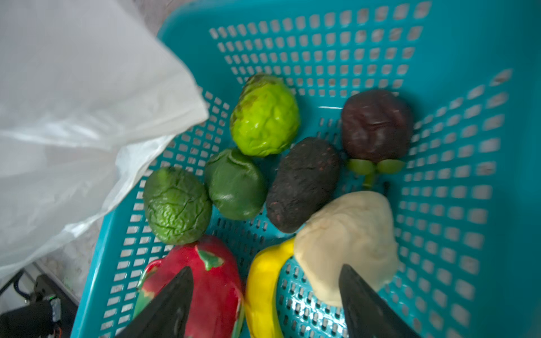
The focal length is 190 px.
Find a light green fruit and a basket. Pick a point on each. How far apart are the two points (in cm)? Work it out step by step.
Light green fruit: pixel (265, 117), depth ≈ 16.6 cm
Basket: pixel (453, 54), depth ≈ 11.6 cm
Gap across the image ≈ 11.9 cm
Depth gap = 16.6 - 11.6 = 5.0 cm
Straight-line distance = √(gap across the image² + depth gap²) = √(11.9² + 5.0²) = 12.9 cm
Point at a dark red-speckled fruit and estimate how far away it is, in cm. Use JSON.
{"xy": [376, 114], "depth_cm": 14.1}
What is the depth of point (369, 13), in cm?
12.0
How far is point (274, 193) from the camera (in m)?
0.170
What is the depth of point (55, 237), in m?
0.093
